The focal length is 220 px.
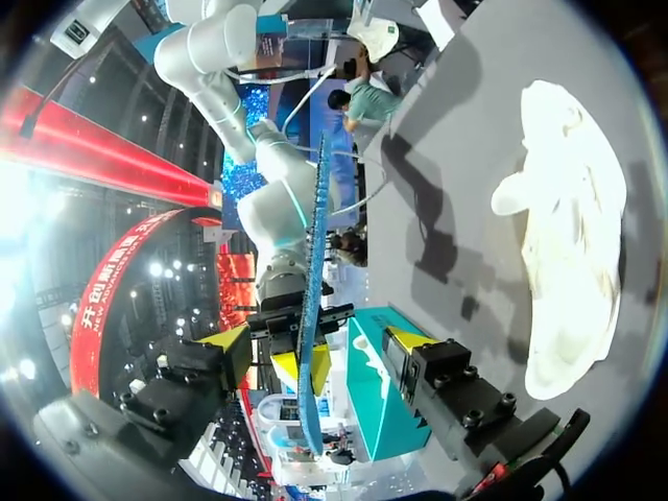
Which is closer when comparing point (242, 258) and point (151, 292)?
point (151, 292)

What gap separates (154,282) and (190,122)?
4.346 meters

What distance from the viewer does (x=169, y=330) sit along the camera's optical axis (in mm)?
4236

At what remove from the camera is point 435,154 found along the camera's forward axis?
1.290ft

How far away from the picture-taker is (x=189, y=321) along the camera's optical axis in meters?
5.069

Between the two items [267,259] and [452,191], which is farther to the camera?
[452,191]

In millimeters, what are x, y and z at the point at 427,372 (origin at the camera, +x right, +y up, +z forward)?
(38, -46, 68)

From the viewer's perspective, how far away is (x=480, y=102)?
8.90 inches

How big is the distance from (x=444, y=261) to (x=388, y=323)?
0.785 feet

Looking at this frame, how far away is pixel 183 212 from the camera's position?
15.996 ft

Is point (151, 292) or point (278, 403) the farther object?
point (278, 403)

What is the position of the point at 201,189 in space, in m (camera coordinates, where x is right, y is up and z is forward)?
(-3.379, 1.635, 5.125)

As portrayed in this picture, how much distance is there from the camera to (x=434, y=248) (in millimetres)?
431

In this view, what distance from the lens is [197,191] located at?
16.195 feet

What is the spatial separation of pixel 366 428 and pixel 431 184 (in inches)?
25.45

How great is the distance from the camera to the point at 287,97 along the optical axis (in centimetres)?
227.1

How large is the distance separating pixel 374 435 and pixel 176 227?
5918 mm

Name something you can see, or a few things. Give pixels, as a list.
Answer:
- shoe (568, 239)
- insole (312, 261)
